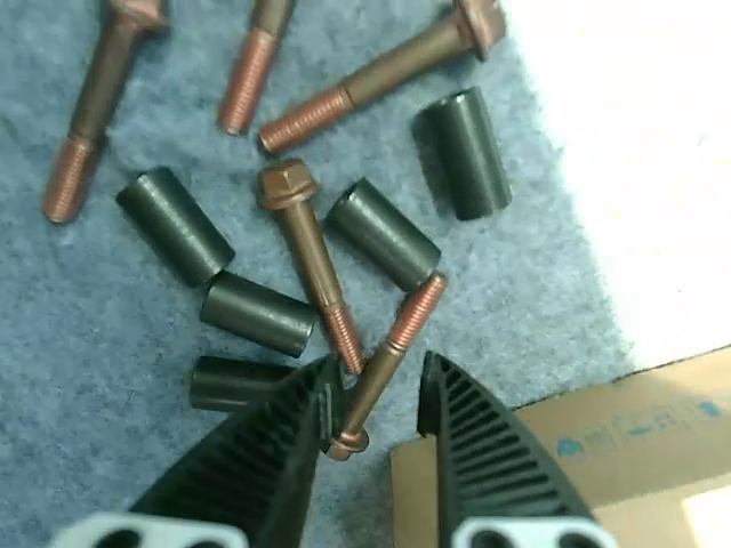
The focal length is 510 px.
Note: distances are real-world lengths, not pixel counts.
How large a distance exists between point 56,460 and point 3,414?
2.5 cm

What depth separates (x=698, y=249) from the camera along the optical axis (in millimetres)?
174

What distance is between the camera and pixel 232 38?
147 millimetres

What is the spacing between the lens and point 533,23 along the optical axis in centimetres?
14.8

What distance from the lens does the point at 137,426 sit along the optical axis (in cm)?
19.1

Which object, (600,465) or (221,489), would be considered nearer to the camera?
(221,489)

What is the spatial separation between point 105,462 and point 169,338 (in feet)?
0.201

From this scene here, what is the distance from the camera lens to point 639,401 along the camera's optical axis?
17.5 centimetres

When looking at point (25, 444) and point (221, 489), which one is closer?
point (221, 489)

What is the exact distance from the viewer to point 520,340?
18.4cm

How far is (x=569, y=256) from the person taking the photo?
0.173 meters

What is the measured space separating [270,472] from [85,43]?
0.131 m

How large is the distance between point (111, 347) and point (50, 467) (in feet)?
0.200

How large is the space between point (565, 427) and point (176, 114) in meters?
0.159

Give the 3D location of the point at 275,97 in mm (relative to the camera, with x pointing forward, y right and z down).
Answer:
(152, -30, -52)

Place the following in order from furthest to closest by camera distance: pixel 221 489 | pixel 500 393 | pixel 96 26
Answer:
pixel 500 393 > pixel 96 26 > pixel 221 489

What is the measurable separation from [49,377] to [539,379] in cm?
17.6

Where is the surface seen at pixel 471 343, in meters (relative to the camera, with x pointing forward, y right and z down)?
(0.183, 0.033, 0.024)

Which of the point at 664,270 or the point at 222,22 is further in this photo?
the point at 664,270

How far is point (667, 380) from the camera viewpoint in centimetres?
17.9

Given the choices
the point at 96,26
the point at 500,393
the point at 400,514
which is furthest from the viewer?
the point at 500,393

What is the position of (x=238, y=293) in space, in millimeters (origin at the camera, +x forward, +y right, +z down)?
(161, -44, 6)

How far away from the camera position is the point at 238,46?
147 mm
